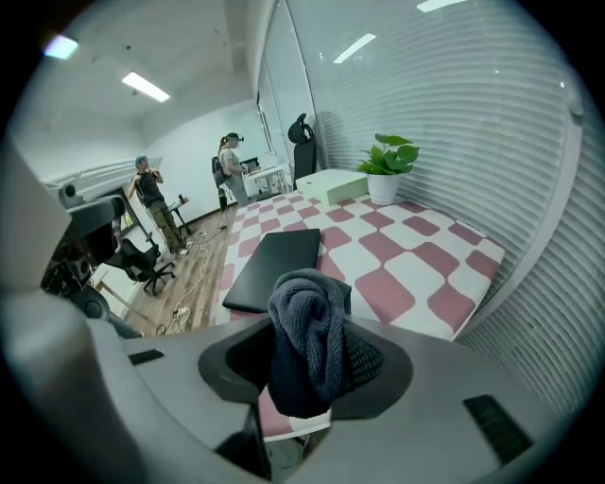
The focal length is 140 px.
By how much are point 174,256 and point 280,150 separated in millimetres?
2686

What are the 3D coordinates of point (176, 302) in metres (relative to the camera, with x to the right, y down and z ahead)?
(-1.485, 0.695, 1.253)

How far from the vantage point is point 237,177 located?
1.71 m

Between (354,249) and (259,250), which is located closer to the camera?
(354,249)

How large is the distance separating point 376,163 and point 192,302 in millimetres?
1864

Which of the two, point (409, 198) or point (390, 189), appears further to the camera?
point (409, 198)

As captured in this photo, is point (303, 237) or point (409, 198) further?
point (409, 198)

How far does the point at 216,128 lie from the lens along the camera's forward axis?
2570mm

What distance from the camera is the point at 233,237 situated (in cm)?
44.1

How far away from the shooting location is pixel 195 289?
1.38 m

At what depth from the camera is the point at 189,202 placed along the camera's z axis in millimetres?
3105

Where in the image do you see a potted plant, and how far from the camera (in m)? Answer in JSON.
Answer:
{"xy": [387, 171], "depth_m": 0.336}

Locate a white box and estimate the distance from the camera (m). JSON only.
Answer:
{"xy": [331, 184], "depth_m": 0.487}

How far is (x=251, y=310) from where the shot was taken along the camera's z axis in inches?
7.94

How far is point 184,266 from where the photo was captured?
71.86 inches

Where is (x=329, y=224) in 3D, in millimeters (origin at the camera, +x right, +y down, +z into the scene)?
(68, -50, 381)

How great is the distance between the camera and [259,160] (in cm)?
226.5

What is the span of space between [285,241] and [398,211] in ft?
1.08

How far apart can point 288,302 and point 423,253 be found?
273 millimetres

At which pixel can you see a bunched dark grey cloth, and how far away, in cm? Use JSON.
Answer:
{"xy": [304, 317], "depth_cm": 7.9}

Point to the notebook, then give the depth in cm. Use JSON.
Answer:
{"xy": [275, 267], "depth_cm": 26.7}
